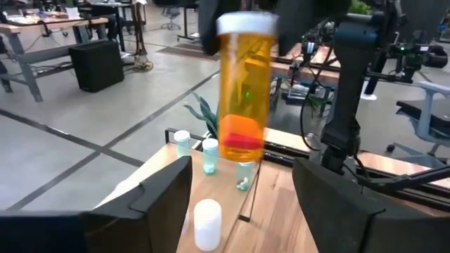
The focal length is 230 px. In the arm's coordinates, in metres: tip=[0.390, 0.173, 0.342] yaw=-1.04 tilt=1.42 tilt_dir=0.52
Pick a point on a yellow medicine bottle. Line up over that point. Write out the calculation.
Yellow medicine bottle: pixel (246, 27)
Going straight down, the gripper lands at: (247, 168)
Gap right in the image ≈ -0.004 m
Gap up in the image ≈ 0.023 m
Image right, in the arm's axes = (cos(yaw), sin(yaw)) = (cos(-1.04), sin(-1.04)) = (0.506, -0.862)
Image up, in the arm's axes = (-sin(yaw), cos(yaw)) = (0.862, 0.506)
Move = gap right × image right + gap up × image up = -0.004 × (0.506, -0.862) + 0.023 × (0.862, 0.506) = (0.018, 0.015) m
Goal = tip + move = (0.390, 0.173) + (0.018, 0.015) = (0.408, 0.188) m
Distance to move = √(0.018² + 0.015²) = 0.023 m
Lined up before the move (within 0.02 m)? 0.023 ≥ 0.02, so no
